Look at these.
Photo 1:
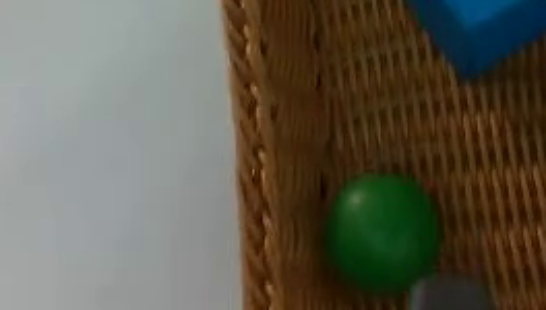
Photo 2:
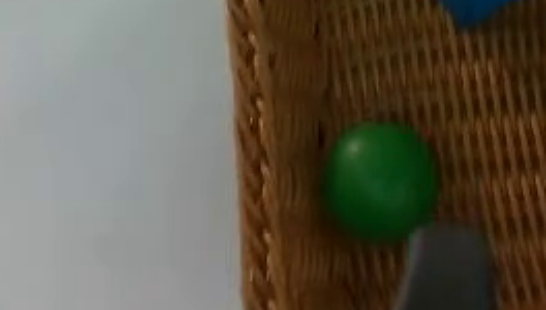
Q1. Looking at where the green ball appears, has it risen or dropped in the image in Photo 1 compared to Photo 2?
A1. dropped

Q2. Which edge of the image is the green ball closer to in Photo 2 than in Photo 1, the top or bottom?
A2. top

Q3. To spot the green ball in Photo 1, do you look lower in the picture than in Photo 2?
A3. yes

